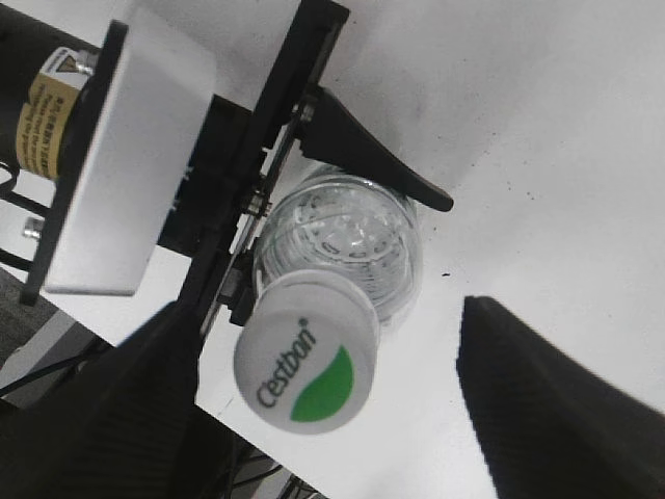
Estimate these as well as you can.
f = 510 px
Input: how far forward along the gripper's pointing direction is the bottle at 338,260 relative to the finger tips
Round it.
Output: About 5 centimeters.
